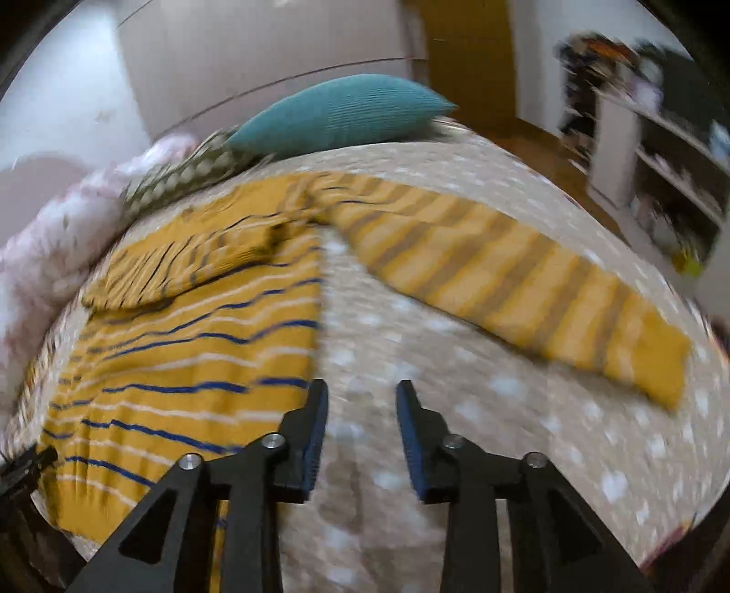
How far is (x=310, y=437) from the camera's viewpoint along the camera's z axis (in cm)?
8.3

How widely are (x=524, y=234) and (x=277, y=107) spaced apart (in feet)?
1.609

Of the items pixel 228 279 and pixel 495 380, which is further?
pixel 228 279

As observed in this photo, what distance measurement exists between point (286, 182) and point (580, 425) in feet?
1.386

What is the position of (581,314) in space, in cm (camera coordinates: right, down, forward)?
(14.9, 0.1, 14.5)

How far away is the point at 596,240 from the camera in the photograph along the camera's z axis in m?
0.200

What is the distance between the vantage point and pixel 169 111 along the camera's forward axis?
1.386 metres

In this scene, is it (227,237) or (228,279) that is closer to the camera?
(228,279)

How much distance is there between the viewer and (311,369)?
0.557 feet

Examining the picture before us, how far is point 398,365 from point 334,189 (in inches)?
7.90

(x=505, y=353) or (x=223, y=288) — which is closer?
(x=505, y=353)

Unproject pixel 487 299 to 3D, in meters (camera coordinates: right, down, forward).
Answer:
(0.084, -0.010, 0.173)

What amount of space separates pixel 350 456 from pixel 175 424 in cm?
12.4

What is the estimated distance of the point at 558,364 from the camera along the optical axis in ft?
0.457

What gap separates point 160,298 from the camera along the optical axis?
0.237 metres

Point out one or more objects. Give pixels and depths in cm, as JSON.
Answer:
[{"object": "quilt", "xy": [411, 347], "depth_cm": 17.2}]

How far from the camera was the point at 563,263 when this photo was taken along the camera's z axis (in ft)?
0.582

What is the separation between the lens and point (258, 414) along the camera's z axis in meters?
0.146
